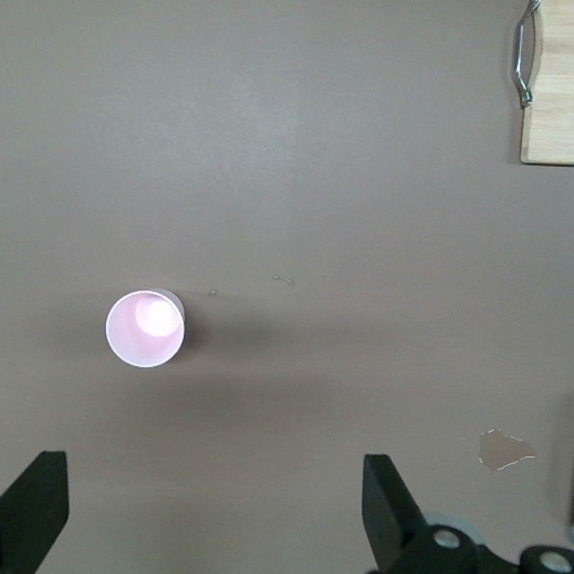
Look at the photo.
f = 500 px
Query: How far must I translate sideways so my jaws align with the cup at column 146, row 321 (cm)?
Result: 10.8 centimeters left.
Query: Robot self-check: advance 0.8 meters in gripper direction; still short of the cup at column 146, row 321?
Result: no
